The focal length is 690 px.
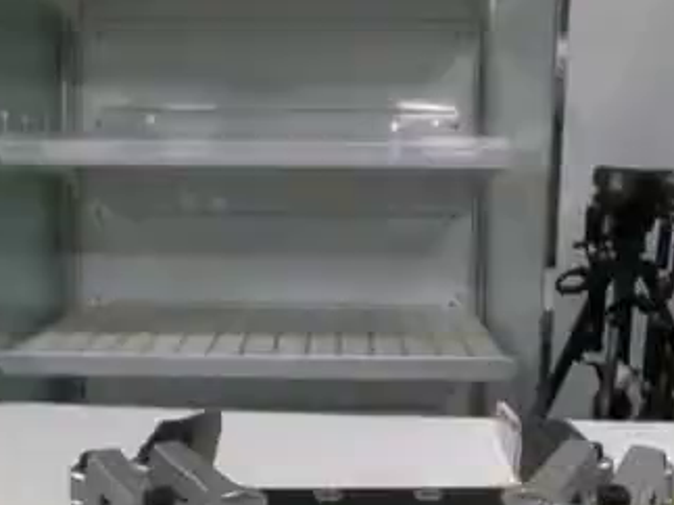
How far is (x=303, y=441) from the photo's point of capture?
707mm

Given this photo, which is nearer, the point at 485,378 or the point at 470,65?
the point at 485,378

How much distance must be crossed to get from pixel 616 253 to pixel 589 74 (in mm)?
614

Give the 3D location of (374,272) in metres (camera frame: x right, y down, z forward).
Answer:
(0.084, 0.045, 1.563)

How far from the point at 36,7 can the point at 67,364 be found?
0.738m

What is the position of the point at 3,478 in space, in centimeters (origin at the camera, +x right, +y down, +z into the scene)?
(-30.3, 20.5, 61.4)

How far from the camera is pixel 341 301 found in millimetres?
1571

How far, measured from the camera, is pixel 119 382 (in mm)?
1529

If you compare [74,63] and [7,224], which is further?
[74,63]

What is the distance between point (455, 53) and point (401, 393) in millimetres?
771

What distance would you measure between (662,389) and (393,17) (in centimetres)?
94.4

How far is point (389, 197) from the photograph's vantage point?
1541 millimetres

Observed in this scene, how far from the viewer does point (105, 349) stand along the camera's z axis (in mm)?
1227

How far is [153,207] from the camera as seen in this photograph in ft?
5.055

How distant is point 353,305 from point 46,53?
0.860m

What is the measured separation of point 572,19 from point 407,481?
1.459 meters

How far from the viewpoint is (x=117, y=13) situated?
5.045ft

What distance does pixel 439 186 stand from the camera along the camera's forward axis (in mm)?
1538

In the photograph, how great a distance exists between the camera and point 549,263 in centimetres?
107.8

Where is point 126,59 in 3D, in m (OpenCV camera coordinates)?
(-0.476, -0.436, 1.546)

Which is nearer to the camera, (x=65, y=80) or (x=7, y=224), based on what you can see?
(x=7, y=224)
